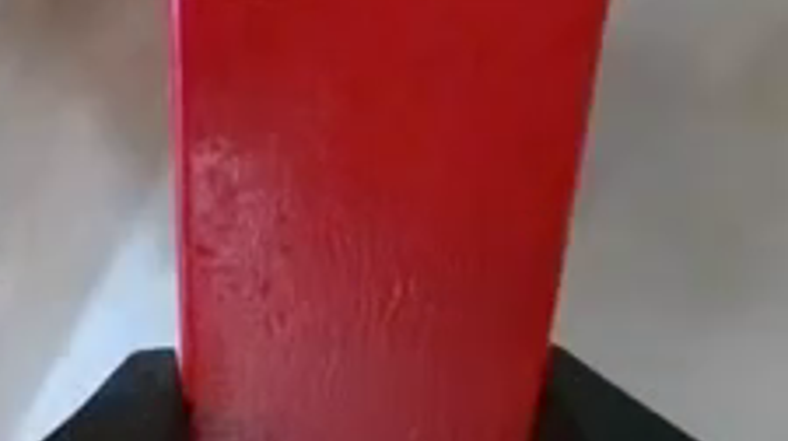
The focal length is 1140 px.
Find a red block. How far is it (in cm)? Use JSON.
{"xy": [390, 26], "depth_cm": 7.7}
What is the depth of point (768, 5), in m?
0.105
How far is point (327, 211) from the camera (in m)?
0.084
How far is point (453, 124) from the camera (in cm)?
8.1
